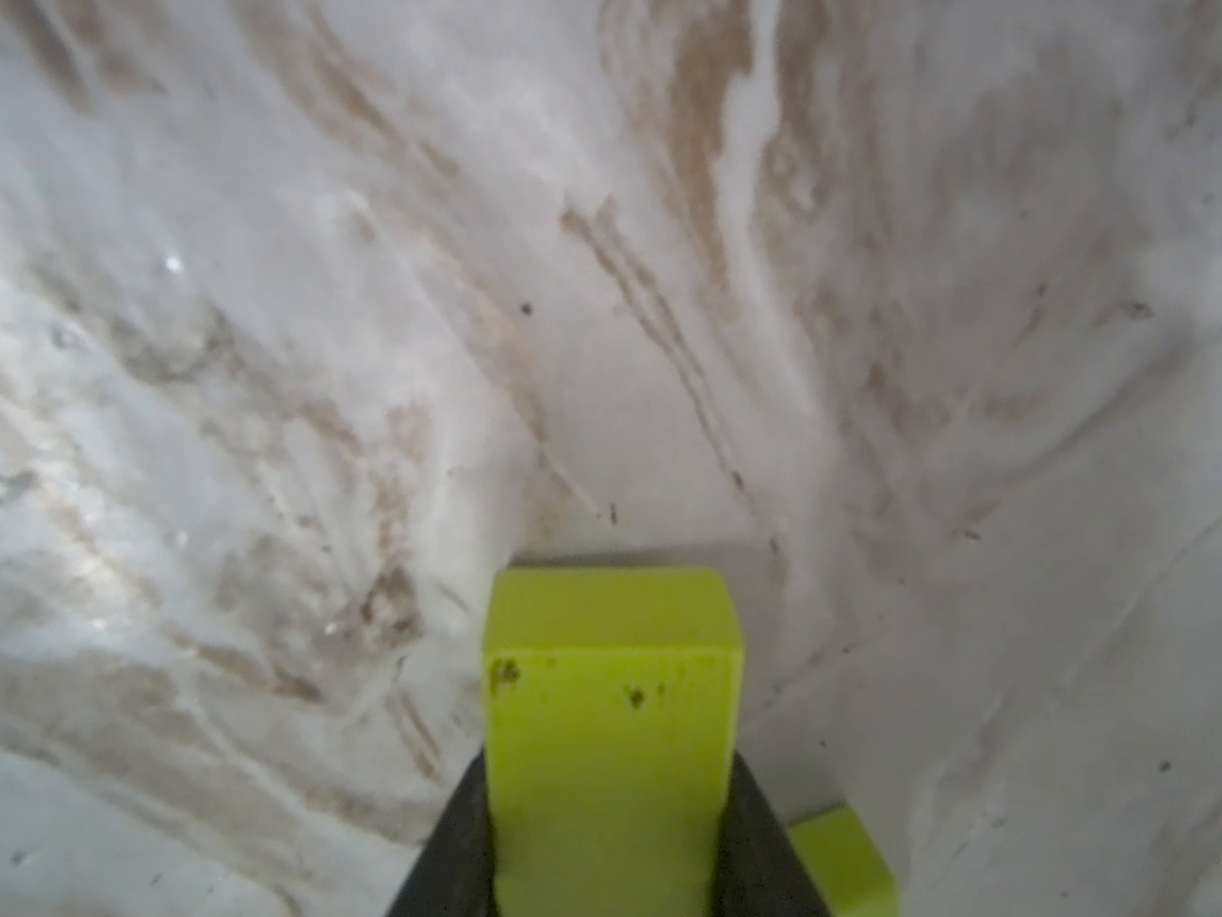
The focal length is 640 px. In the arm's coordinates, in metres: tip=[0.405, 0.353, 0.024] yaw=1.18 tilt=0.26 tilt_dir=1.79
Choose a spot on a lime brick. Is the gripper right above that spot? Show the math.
Lime brick: at (614, 729)
Spot straight below the gripper: (612, 788)
Offset right in the picture ≈ -0.003 m
Offset up in the picture ≈ 0.024 m
Picture right, in the arm's axes = (cos(yaw), sin(yaw)) = (cos(1.18), sin(1.18)) = (0.381, 0.925)
Picture up, in the arm's axes = (-sin(yaw), cos(yaw)) = (-0.925, 0.381)
Move = offset right × picture right + offset up × picture up = -0.003 × (0.381, 0.925) + 0.024 × (-0.925, 0.381) = (-0.023, 0.006) m
Target = tip + move = (0.405, 0.353) + (-0.023, 0.006) = (0.382, 0.359) m
Distance to move = √((-0.023)² + 0.006²) = 0.024 m
Lined up (within 0.02 m)? 0.024 ≥ 0.02, so no
